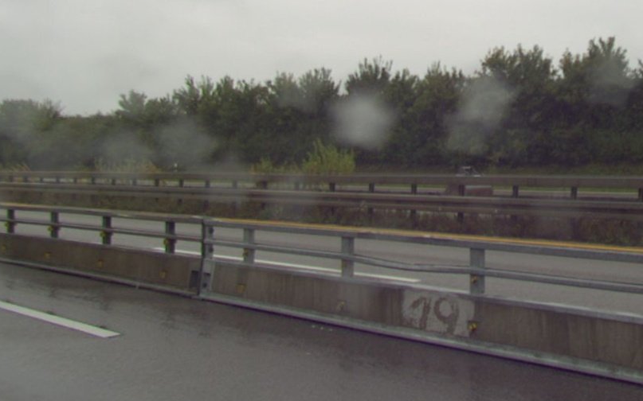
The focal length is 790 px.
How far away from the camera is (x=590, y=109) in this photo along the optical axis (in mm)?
41436

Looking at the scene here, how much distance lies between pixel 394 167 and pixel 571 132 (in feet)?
43.7

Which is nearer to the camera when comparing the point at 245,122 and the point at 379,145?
the point at 379,145

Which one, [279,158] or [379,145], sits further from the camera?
[279,158]

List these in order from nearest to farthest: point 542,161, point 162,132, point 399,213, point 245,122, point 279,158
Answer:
point 399,213
point 542,161
point 279,158
point 245,122
point 162,132

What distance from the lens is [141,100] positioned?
78517mm

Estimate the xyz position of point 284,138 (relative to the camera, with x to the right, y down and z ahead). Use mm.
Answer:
(-2713, -4621, 61946)

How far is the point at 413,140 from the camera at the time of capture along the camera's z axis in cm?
5118

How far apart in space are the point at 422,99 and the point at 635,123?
14.9 m

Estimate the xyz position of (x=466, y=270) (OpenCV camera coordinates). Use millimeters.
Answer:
(1978, 935, 10743)

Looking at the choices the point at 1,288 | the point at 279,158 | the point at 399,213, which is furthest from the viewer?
the point at 279,158

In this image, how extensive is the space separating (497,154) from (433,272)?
119ft

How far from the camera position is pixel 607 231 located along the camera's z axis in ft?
45.1

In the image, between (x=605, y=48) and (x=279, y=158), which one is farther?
(x=279, y=158)

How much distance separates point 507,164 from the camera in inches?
1782

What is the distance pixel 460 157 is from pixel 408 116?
597 cm

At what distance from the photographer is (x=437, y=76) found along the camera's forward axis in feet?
169

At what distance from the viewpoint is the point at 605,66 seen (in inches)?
1605

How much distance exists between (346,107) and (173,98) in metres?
24.8

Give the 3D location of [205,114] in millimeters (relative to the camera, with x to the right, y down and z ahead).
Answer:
(-9573, -7127, 68527)

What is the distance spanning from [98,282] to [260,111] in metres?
56.1

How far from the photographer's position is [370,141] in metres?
53.8

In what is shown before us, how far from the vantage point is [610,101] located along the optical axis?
4098 cm
